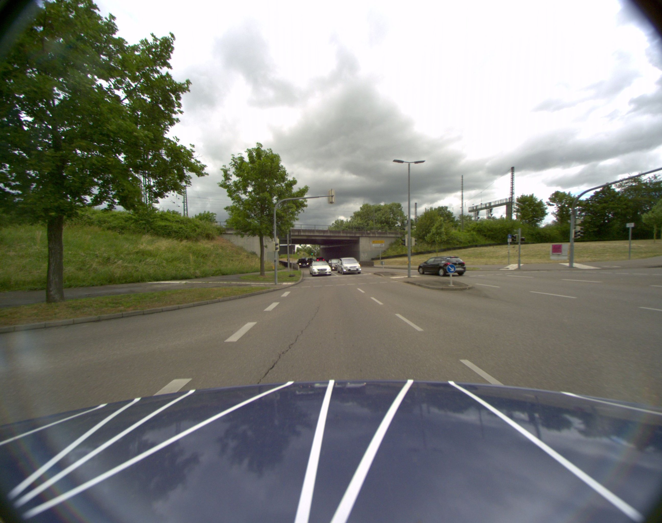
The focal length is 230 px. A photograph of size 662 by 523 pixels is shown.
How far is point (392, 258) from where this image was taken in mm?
40054

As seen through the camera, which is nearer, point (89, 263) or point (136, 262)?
point (89, 263)

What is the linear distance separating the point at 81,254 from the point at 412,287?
22.0 m

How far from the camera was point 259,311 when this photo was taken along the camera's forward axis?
8277 millimetres

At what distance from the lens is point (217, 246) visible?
2861cm

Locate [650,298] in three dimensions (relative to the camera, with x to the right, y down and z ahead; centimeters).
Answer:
(1038, 111, 759)

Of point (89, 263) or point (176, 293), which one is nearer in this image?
point (176, 293)

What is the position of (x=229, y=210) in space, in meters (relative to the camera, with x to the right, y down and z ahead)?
(-9.33, -4.90, 21.17)

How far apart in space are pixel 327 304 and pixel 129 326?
6.12 meters

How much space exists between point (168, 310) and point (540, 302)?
12.8 m

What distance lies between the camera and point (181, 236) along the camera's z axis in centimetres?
2748

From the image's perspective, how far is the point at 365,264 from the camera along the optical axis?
35867 mm

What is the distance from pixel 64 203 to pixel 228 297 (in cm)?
591

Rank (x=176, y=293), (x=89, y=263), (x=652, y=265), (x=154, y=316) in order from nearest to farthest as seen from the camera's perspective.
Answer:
1. (x=154, y=316)
2. (x=176, y=293)
3. (x=89, y=263)
4. (x=652, y=265)

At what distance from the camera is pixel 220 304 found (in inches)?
382

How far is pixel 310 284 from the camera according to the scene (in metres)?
16.3

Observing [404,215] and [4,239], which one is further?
[404,215]

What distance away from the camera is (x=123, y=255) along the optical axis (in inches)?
676

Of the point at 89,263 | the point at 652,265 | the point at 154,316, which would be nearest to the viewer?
the point at 154,316

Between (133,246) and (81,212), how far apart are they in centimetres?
1620

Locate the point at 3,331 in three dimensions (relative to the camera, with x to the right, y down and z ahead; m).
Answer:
(-8.45, 1.74, 5.98)

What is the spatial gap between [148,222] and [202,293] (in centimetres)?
1930

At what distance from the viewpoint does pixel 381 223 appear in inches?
2904
